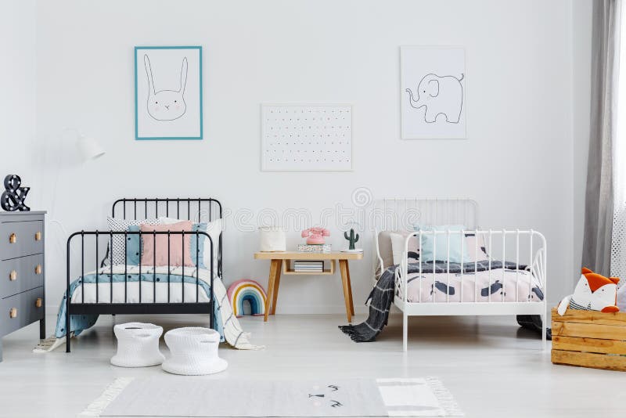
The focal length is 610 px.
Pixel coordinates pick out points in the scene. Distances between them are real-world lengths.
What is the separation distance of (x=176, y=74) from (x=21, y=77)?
1155mm

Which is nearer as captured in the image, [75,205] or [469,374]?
[469,374]

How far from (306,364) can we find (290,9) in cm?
292

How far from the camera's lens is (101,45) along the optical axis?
4883mm

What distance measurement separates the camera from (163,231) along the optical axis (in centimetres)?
397

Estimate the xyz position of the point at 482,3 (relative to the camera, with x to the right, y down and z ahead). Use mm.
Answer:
(1352, -1639, 4898)

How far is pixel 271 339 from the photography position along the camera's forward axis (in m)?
3.93

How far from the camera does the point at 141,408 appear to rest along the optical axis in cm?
253

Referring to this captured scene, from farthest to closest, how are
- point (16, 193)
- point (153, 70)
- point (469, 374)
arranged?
point (153, 70)
point (16, 193)
point (469, 374)

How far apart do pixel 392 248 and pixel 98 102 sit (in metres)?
2.58

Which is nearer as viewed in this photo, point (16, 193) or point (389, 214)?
point (16, 193)

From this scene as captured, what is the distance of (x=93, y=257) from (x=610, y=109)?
4.05 metres

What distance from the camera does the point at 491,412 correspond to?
2.49m

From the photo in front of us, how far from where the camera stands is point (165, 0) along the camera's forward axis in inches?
192

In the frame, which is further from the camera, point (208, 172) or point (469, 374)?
point (208, 172)

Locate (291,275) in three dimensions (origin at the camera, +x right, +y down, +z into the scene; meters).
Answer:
(-0.17, 0.53, 4.89)

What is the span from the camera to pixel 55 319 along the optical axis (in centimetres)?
469

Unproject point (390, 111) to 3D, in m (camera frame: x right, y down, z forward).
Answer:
(0.62, -0.78, 4.91)

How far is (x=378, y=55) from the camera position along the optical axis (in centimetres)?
490

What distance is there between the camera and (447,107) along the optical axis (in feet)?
16.0

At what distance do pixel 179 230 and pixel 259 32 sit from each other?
1.75 m

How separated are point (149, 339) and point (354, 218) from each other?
214cm

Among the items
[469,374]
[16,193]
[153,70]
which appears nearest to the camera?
[469,374]
